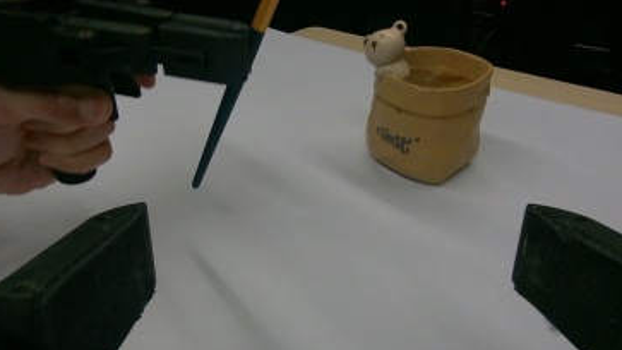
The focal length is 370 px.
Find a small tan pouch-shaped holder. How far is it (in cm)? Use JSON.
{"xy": [425, 110], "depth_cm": 24.0}
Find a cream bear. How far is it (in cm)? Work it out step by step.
Pixel: (386, 47)
Endpoints: (366, 51), (405, 49)
Size in pixels = sqrt((405 - 366)^2 + (51 - 49)^2) = 39 px
Real size: about 2.6 cm
Distance from the camera = focal length * real size / size in pixels = 370 * 2.6 / 39 = 24.7 cm
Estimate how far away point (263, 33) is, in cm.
17.1
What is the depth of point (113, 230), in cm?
7.4
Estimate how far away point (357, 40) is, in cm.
61.7
